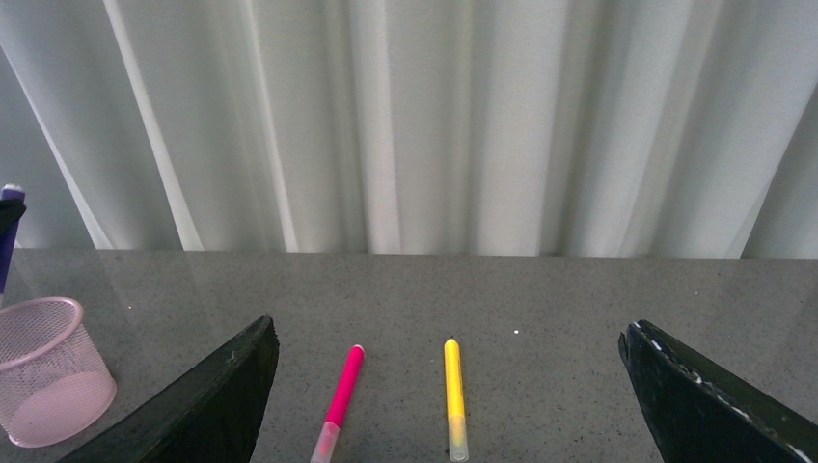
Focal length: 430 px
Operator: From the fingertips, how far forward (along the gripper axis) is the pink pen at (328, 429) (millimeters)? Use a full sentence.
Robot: To be level with the pink pen at (328, 429), the gripper must still advance 153 millimetres.
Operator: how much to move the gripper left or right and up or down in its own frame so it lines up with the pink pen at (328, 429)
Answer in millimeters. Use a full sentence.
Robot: To line the gripper up with the pink pen at (328, 429) in its own frame, it should move 80 millimetres left and 260 millimetres down.
